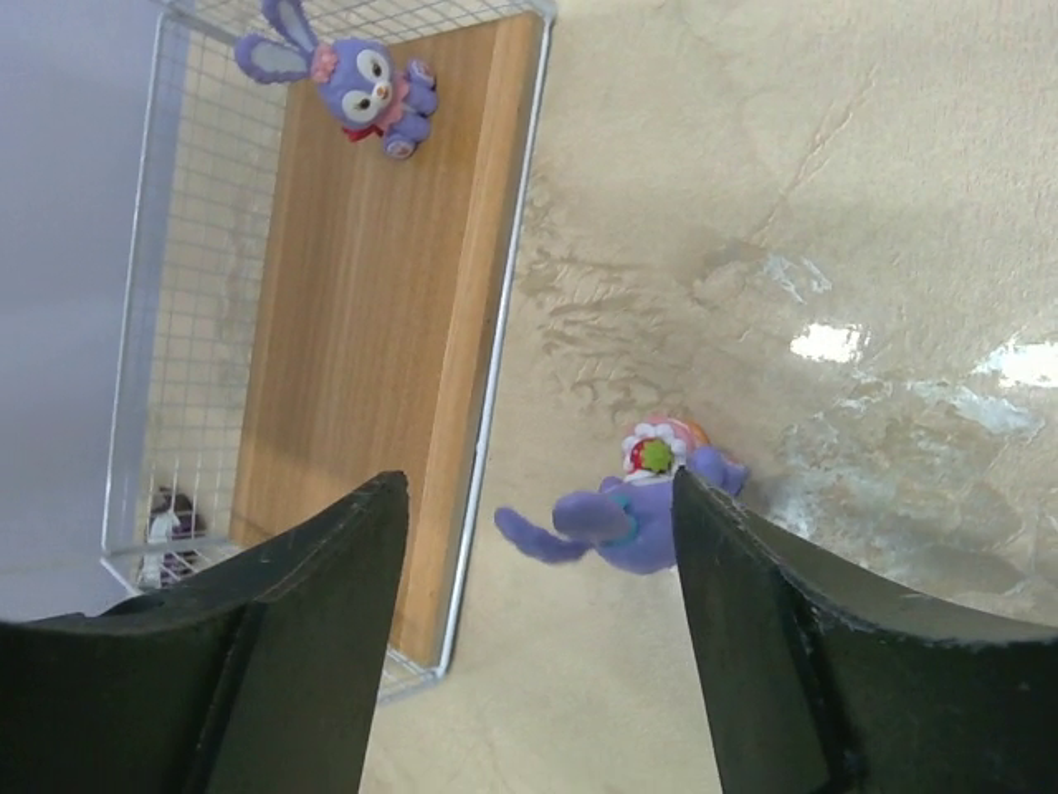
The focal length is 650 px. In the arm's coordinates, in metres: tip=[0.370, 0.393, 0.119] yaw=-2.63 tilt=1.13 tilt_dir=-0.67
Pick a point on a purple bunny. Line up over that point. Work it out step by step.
Purple bunny: pixel (637, 513)
Where the gripper would land: (650, 485)
Error right in the picture ≈ -0.002 m
Error up in the picture ≈ -0.008 m
Picture right, in the arm's axes = (cos(yaw), sin(yaw)) = (cos(-2.63), sin(-2.63)) = (-0.872, -0.490)
Picture up, in the arm's axes = (-sin(yaw), cos(yaw)) = (0.490, -0.872)
Move = error right × picture right + error up × picture up = -0.002 × (-0.872, -0.490) + (-0.008) × (0.490, -0.872) = (-0.002, 0.008) m
Target = tip + move = (0.370, 0.393) + (-0.002, 0.008) = (0.368, 0.401) m
Distance to move = √((-0.002)² + 0.008²) = 0.008 m
Lined up before moving (within 0.02 m)? 0.008 < 0.02, so yes
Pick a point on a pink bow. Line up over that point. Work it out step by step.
Pink bow: pixel (395, 114)
Where the gripper would land: (650, 485)
Error right in the picture ≈ -0.126 m
Error up in the picture ≈ 0.164 m
Picture right, in the arm's axes = (cos(yaw), sin(yaw)) = (cos(-2.63), sin(-2.63)) = (-0.872, -0.490)
Picture up, in the arm's axes = (-sin(yaw), cos(yaw)) = (0.490, -0.872)
Move = error right × picture right + error up × picture up = -0.126 × (-0.872, -0.490) + 0.164 × (0.490, -0.872) = (0.190, -0.081) m
Target = tip + move = (0.370, 0.393) + (0.190, -0.081) = (0.560, 0.312) m
Distance to move = √(0.190² + (-0.081)²) = 0.207 m
Lined up before moving (within 0.02 m)? 0.207 ≥ 0.02, so no
